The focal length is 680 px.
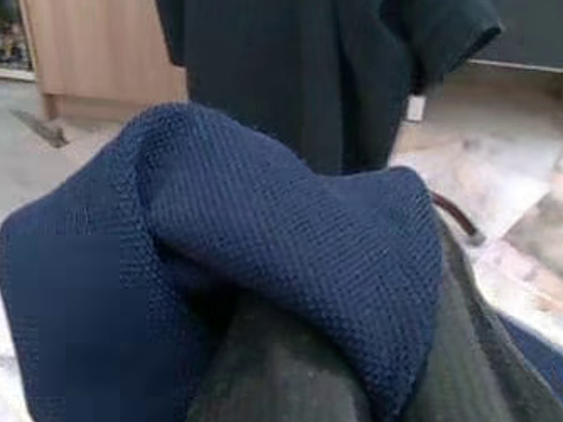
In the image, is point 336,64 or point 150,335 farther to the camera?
point 336,64

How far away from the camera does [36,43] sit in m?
1.640

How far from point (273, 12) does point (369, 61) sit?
0.072m

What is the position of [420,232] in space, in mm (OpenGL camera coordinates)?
(15, -2, -76)

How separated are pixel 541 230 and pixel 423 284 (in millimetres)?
1463

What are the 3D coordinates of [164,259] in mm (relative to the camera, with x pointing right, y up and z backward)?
(-13, -5, -76)

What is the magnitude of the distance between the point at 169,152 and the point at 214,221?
14 millimetres

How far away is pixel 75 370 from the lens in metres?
0.082

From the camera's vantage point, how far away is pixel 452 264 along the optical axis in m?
0.079

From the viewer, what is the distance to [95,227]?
0.078 metres

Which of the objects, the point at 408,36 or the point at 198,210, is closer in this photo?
the point at 198,210

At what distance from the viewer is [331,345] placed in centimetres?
6.4

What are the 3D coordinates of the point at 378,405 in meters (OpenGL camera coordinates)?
(0.009, -0.017, -0.061)

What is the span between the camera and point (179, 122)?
0.084 metres

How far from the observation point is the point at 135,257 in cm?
7.5

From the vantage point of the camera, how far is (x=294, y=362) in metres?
0.061

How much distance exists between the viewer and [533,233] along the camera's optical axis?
1431 mm

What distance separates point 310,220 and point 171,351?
23 mm

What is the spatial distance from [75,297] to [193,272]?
0.015 metres

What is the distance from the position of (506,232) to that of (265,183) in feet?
4.682
